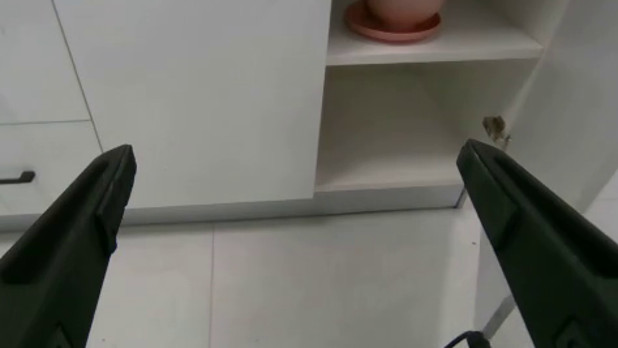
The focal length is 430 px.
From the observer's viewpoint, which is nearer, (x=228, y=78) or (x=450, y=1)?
(x=228, y=78)

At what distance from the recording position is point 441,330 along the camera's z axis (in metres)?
0.803

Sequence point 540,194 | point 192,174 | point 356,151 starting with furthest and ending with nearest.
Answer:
point 356,151 > point 192,174 > point 540,194

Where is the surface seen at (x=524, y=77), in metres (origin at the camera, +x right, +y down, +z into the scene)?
(0.387, -0.174, 0.811)

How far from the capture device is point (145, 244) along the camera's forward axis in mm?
883

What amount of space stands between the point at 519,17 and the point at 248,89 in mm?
512

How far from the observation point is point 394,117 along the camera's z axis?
3.450 ft

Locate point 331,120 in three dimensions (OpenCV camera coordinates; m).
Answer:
(0.053, -0.126, 1.033)

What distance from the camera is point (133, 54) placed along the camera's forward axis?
626mm

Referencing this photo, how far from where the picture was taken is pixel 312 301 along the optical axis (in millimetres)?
821

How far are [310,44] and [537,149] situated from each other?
0.451m

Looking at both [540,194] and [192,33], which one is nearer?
[540,194]

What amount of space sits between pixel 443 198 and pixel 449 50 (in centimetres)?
38.3

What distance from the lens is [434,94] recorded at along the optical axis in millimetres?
1103

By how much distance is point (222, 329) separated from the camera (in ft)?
2.514

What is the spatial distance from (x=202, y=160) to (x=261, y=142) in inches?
4.48

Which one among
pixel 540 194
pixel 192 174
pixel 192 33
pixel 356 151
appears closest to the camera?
pixel 540 194

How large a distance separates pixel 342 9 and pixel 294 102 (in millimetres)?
243

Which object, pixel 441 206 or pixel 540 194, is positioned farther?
pixel 441 206

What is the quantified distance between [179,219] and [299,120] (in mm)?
372

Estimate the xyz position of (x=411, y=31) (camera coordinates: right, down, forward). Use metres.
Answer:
(0.176, -0.246, 0.765)

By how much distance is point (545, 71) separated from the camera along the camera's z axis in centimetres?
76.4

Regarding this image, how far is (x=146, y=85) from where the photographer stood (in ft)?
2.171
